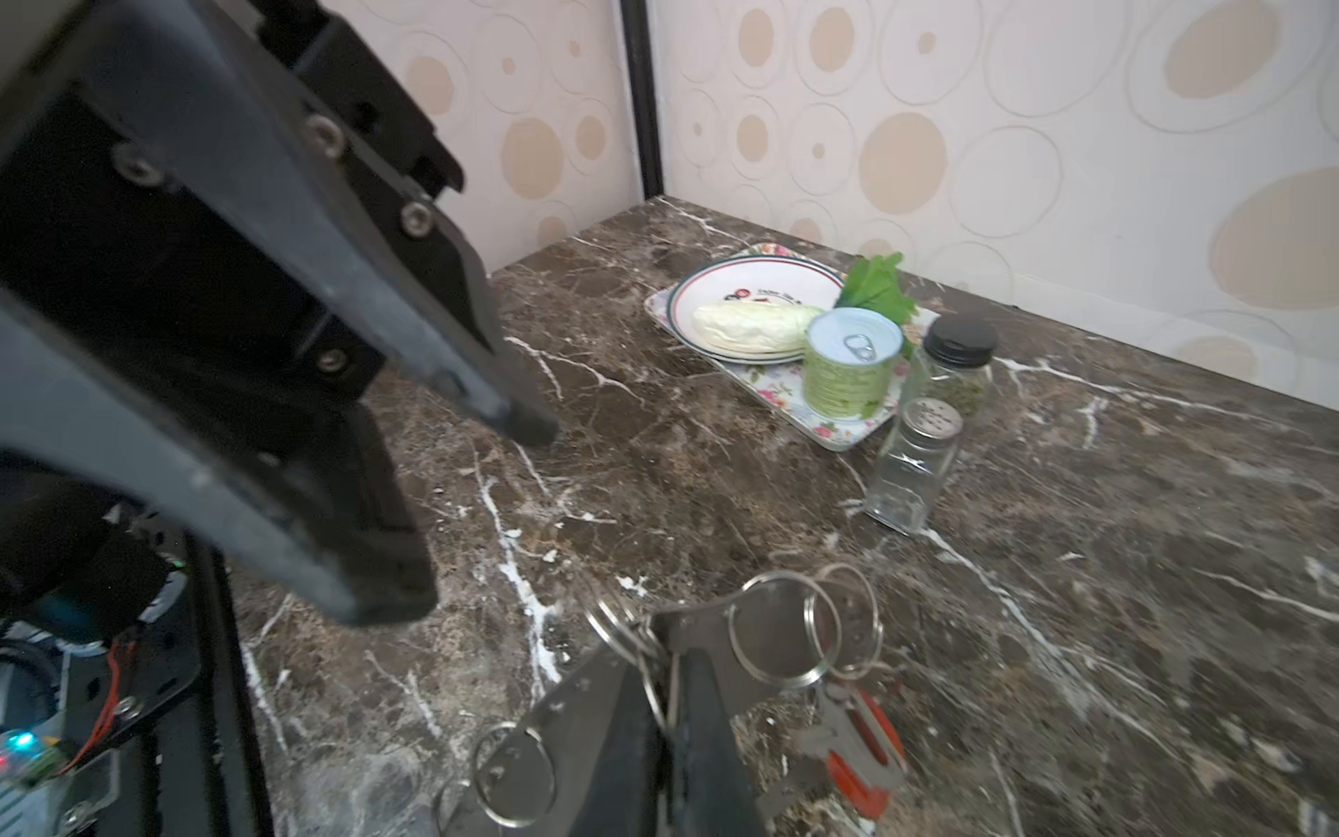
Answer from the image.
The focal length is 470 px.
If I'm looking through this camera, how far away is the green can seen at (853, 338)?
Close to 388 millimeters.
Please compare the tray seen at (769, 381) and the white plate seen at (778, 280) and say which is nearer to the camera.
The tray is nearer the lens.
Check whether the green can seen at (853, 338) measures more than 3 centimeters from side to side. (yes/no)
yes
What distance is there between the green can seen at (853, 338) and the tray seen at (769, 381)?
Around 89 millimeters, point to point.
